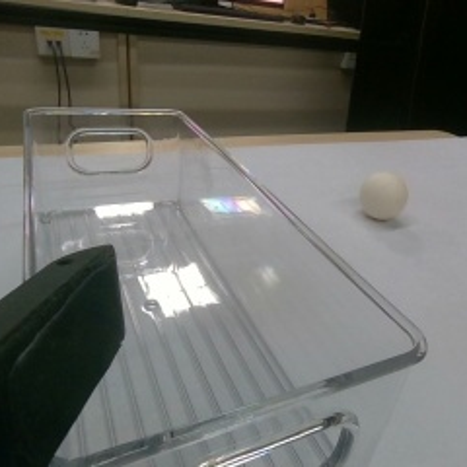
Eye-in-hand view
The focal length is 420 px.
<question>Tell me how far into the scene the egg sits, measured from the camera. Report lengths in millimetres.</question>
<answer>Approximately 338 mm.</answer>
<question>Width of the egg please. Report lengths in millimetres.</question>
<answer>Around 37 mm, I'd say.</answer>
